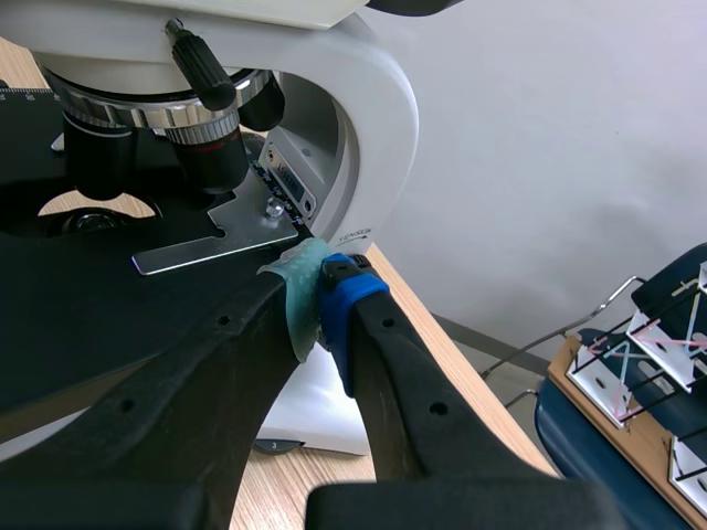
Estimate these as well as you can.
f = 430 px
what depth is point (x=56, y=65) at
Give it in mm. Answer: 116 millimetres
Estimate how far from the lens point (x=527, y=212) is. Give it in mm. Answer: 1153 millimetres
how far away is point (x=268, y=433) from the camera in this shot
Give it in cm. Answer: 29.3 centimetres
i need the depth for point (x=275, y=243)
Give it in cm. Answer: 19.9 centimetres
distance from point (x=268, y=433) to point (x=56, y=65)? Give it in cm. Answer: 24.6 centimetres
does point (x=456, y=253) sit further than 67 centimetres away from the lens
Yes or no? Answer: Yes
